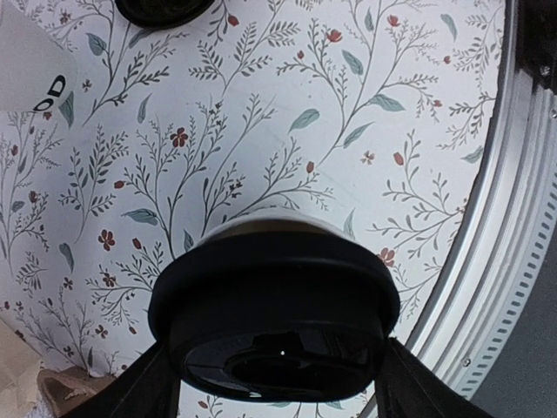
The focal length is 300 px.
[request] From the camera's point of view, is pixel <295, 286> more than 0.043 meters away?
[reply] Yes
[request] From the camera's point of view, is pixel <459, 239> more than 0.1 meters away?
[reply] Yes
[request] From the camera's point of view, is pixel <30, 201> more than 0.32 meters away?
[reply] No
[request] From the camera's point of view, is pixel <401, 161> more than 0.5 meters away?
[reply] No
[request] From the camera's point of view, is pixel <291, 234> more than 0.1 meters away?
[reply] No
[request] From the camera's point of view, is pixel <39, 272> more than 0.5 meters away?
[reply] No
